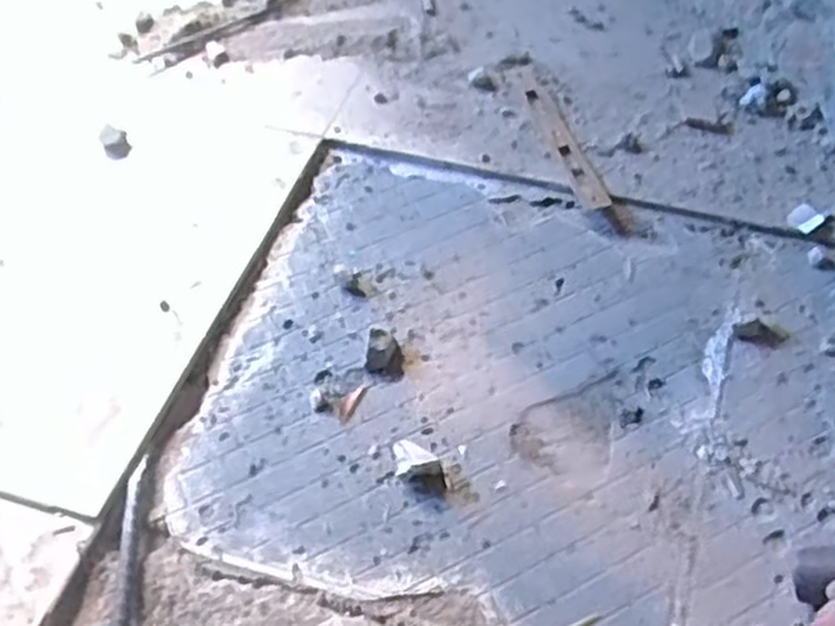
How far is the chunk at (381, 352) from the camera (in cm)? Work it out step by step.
Endpoints: (383, 328), (383, 377)
Real size ≈ 3.8 cm
Size in pixels = 377 − 328 = 49 px
Focal length ≈ 860 px
Depth = focal length × real size / size in pixels = 860 × 3.8 / 49 = 66.7 cm
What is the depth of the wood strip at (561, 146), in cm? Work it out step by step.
Endpoints: (520, 66), (601, 209)
Real size ≈ 15.3 cm
Size in pixels = √((601 − 520)² + (209 − 66)²) = 164 px
Depth = focal length × real size / size in pixels = 860 × 15.3 / 164 = 80.2 cm
